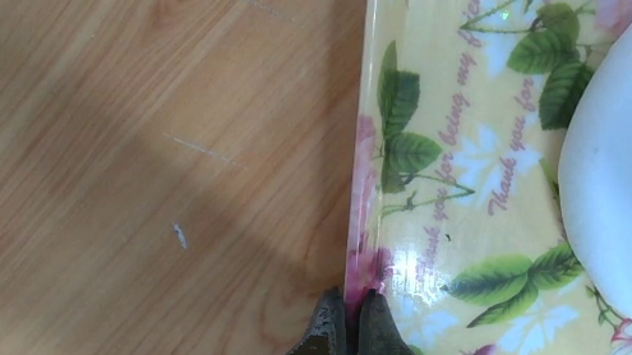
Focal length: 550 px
left or right of the gripper, the flowered tray near <506, 4>?
right
Advance the TCP 0.061 metres along its approach direction: would it remain short of the flowered tray near <506, 4>? Reply YES or NO.
NO
